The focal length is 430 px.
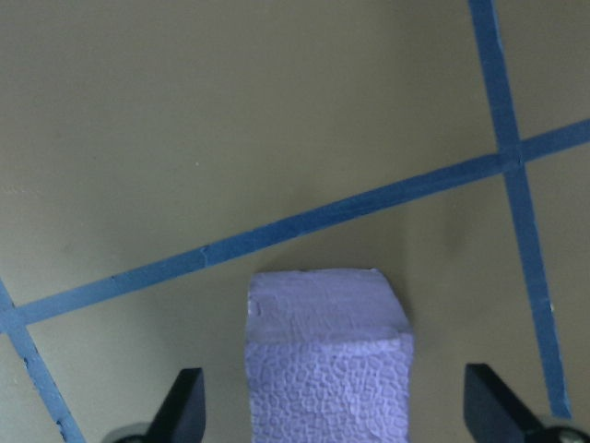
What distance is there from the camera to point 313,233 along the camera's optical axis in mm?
194

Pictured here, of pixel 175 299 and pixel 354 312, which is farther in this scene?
pixel 175 299

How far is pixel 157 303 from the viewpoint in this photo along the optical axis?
0.201 metres

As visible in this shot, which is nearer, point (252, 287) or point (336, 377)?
point (336, 377)

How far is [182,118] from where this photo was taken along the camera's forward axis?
0.181 meters

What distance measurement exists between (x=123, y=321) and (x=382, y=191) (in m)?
0.136

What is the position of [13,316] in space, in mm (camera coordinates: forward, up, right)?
(202, -46, -136)

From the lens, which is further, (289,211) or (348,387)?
(289,211)

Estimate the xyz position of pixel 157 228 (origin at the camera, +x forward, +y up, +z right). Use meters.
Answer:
(0.193, -0.004, -0.065)

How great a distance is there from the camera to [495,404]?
4.72 inches

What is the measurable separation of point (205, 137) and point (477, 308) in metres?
0.150

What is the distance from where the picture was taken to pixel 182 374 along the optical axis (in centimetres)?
13.8

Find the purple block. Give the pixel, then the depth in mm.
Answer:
(327, 365), 138 mm

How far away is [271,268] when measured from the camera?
0.649 ft

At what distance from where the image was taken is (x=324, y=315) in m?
0.154

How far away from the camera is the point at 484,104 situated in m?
0.182

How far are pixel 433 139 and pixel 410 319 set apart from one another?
85 millimetres

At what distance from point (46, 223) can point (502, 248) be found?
208 mm
